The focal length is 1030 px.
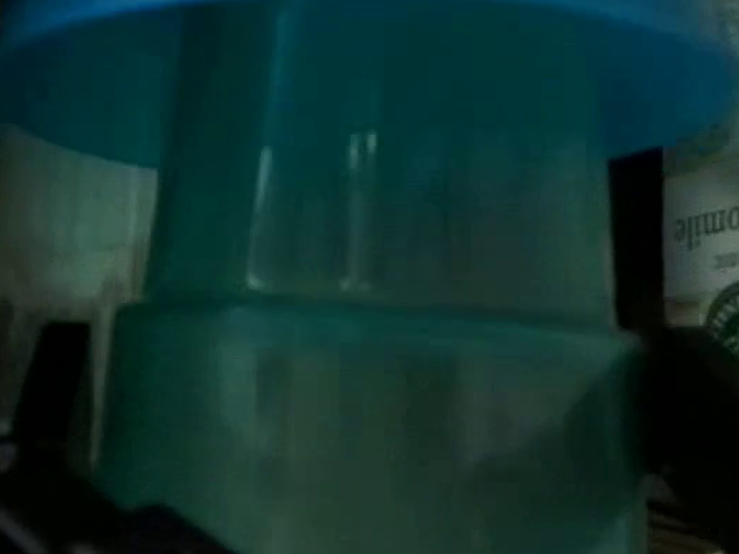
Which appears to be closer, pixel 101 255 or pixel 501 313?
pixel 501 313

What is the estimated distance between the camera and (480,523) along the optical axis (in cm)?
13.2

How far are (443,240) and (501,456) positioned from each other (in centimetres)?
2.8

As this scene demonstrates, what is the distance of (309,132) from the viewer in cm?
13.4

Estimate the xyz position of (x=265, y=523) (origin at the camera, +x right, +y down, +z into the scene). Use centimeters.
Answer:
(-1.3, 3.0, 12.5)

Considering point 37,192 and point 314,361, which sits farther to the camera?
point 37,192

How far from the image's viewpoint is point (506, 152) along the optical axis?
141 mm

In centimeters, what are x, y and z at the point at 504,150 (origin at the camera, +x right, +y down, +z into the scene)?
(1.7, -1.7, 14.1)

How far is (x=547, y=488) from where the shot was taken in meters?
0.137

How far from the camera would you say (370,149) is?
13.5cm

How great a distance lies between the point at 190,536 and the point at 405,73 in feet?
0.230

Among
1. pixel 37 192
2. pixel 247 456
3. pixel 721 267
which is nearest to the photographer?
pixel 247 456

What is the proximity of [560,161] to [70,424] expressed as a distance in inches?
2.89

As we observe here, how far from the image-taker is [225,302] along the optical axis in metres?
0.129

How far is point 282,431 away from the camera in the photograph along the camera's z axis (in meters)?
0.126

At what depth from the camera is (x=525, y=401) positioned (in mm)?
136

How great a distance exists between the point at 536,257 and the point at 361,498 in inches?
1.55
